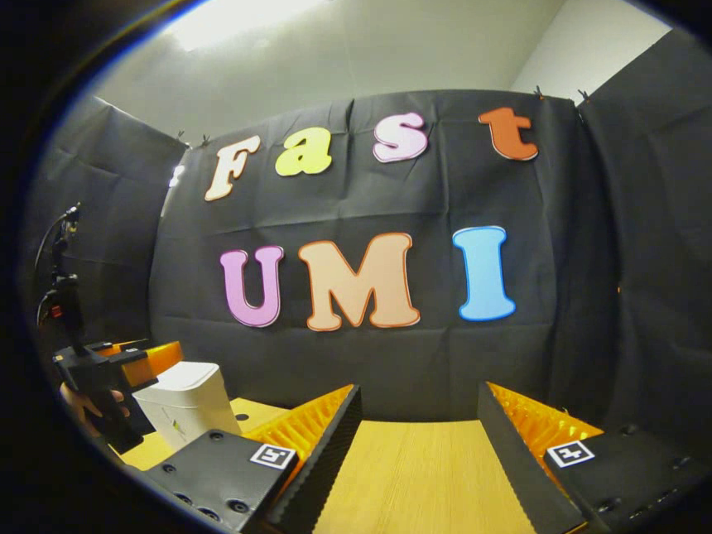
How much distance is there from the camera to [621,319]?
1.737ft

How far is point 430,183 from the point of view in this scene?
763 millimetres

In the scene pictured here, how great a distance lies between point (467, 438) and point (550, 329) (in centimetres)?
42.7

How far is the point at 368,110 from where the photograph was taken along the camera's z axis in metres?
0.902

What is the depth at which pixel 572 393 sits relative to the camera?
1.810ft

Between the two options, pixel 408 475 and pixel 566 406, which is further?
pixel 566 406

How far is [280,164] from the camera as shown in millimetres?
949

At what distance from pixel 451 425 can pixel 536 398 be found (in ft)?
0.916

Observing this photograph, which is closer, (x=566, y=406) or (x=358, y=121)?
(x=566, y=406)

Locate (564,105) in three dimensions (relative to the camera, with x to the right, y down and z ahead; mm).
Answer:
(781, -815, 688)

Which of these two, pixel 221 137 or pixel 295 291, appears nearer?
pixel 295 291

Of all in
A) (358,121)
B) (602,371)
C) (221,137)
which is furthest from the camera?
(221,137)

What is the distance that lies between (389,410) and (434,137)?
100.3 centimetres

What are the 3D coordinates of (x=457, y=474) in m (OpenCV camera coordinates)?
(0.192, 0.523, 0.401)

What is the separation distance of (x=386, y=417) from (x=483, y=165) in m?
0.944

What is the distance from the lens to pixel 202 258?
3.214 ft

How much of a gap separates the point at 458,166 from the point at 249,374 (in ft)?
3.470

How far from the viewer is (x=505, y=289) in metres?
0.660

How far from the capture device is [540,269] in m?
0.638

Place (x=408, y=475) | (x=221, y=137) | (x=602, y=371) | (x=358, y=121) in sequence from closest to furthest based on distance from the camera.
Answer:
(x=408, y=475)
(x=602, y=371)
(x=358, y=121)
(x=221, y=137)

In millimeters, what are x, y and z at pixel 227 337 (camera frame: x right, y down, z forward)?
(-491, 271, 895)

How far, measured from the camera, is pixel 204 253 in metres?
0.979

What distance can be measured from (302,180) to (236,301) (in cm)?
52.1
